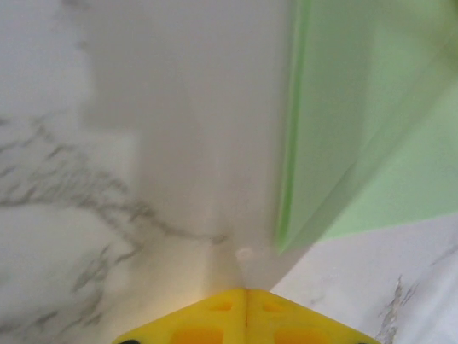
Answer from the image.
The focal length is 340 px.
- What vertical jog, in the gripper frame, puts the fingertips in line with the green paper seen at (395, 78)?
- up: 5.7 centimetres
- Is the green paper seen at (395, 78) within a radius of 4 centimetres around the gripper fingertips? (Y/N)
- N
